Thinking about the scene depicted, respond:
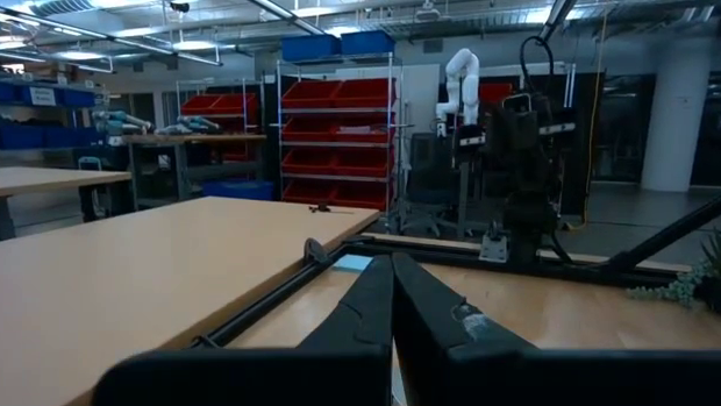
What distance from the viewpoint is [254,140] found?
385.3cm

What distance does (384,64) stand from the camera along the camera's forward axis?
4212 millimetres

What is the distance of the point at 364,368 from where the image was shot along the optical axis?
35 millimetres

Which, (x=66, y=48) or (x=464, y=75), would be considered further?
(x=66, y=48)

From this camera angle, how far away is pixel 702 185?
4.941m

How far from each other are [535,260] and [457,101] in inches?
91.07

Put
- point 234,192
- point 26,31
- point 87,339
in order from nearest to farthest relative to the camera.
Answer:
point 87,339
point 234,192
point 26,31

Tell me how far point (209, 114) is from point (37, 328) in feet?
14.174

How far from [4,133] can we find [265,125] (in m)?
2.351

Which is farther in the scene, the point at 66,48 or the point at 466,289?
the point at 66,48

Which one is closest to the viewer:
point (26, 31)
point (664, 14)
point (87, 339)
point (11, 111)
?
point (87, 339)

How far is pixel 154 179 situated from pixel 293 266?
135.41 inches

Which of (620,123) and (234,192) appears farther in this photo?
(620,123)

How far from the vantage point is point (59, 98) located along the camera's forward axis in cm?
433.1

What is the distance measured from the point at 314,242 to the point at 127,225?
61.3 cm

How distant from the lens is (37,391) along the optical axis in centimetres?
37.3

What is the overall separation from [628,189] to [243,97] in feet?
17.174

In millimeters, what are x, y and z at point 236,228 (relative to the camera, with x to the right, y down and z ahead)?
(-330, 68, 1001)

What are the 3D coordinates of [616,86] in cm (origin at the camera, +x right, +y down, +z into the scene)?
(350.3, -158.9, 512.5)

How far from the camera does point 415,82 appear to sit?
450.3cm

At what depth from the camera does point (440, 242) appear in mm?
884

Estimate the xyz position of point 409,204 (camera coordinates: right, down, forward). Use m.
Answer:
(0.485, 0.012, 3.722)

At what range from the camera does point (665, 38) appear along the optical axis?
4.928 meters
